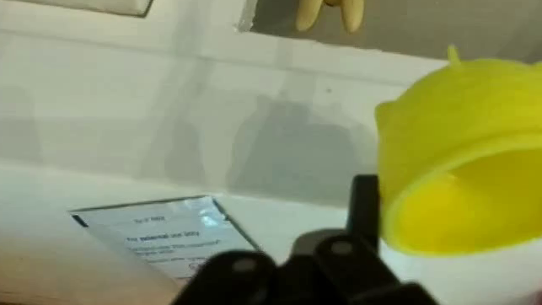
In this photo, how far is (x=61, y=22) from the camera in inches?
11.95

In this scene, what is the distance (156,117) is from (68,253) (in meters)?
0.089

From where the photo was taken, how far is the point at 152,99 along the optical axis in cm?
24.9

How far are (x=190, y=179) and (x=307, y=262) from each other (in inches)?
4.28

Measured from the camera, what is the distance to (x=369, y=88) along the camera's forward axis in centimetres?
24.9

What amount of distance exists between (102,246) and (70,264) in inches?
1.30

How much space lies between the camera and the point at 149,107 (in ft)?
0.810

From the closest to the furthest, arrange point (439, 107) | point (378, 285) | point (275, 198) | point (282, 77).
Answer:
point (378, 285)
point (439, 107)
point (275, 198)
point (282, 77)

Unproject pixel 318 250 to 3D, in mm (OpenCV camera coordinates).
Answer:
(10, 20, 125)

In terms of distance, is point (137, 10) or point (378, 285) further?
point (137, 10)

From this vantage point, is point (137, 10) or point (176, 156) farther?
point (137, 10)

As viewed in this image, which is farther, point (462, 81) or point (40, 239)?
point (40, 239)

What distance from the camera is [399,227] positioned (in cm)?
14.3

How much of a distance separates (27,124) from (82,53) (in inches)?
1.46

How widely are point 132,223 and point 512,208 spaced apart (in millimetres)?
156

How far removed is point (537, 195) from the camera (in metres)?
0.147

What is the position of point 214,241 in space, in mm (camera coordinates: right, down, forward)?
(-22, 36, 258)

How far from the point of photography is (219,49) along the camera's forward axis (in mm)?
297

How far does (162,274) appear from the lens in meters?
0.298

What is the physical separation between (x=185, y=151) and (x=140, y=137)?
1.8 centimetres

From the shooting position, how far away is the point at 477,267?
243 mm

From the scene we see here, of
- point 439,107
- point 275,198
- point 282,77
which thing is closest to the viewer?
point 439,107

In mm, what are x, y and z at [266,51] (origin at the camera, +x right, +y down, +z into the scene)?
(-2, -48, 296)
